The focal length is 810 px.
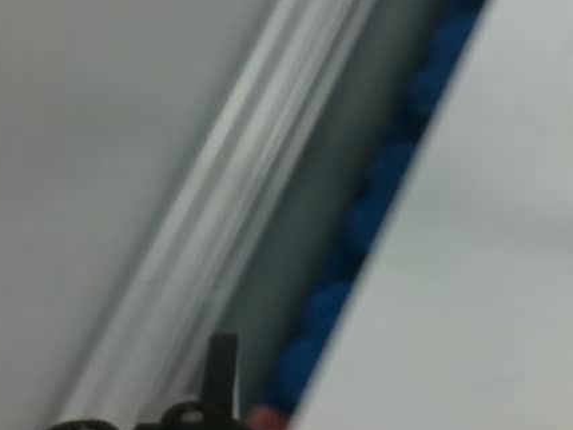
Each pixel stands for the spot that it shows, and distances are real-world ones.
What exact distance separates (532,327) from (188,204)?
0.790ft

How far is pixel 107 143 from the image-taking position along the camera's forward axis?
1.687ft

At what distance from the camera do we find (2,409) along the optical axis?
0.516 m

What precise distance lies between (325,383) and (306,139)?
0.611 ft

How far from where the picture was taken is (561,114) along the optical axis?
1.705 feet

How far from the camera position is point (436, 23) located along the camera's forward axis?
2.017 ft

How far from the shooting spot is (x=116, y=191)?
0.533m

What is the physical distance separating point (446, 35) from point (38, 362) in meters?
0.371

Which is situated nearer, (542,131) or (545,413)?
(545,413)

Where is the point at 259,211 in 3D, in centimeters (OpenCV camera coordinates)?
(-1.9, -0.2, 58.2)

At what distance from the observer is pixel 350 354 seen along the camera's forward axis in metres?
0.509

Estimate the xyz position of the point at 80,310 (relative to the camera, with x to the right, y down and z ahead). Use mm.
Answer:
(-138, 64, 543)

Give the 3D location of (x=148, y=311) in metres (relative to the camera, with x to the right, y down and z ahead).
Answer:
(-0.094, 0.066, 0.552)

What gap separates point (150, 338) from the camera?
0.552 metres

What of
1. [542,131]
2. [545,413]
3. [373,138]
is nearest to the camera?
[545,413]

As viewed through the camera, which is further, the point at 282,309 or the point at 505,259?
the point at 282,309

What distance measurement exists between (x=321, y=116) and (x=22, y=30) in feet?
0.777

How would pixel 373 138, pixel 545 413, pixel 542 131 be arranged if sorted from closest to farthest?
pixel 545 413, pixel 542 131, pixel 373 138

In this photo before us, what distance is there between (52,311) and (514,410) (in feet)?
0.955

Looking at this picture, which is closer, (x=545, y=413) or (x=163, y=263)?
(x=545, y=413)

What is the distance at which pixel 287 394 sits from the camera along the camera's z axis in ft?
1.804

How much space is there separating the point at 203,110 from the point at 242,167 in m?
0.050

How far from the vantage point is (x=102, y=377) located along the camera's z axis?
1.785ft
